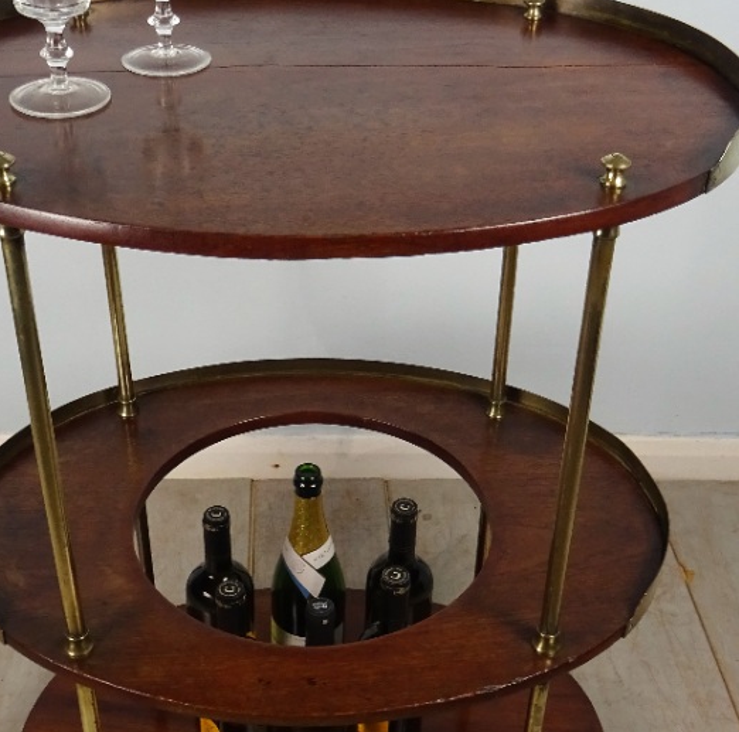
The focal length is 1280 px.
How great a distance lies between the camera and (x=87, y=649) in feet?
3.91

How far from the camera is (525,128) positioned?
1078mm

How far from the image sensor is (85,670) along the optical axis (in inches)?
46.2

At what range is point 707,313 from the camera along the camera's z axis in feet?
6.59

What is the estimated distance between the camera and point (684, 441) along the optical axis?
213cm

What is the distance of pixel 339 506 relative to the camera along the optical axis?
2.04 m

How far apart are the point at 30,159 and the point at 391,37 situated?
1.44 ft

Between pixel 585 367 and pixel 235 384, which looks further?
pixel 235 384

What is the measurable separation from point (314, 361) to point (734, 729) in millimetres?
724

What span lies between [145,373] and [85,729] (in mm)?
831

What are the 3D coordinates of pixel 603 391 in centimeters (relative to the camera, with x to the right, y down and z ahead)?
(38, 4, 209)

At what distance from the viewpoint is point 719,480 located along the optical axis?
2.15 metres

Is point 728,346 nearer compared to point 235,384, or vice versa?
point 235,384

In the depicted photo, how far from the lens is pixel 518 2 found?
1.36 m

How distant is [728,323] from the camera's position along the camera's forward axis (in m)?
2.02

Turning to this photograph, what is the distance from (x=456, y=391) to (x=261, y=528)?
21.6 inches

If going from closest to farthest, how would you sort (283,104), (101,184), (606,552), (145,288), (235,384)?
(101,184)
(283,104)
(606,552)
(235,384)
(145,288)

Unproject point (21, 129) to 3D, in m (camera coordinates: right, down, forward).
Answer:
(-0.29, -0.20, 1.05)

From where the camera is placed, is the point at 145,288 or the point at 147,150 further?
the point at 145,288

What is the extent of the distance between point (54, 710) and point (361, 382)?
1.87ft

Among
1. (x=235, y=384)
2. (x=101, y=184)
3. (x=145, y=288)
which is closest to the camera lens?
(x=101, y=184)

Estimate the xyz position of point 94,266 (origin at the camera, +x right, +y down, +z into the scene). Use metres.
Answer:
(-0.41, -0.15, 1.89)

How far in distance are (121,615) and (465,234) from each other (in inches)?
22.7
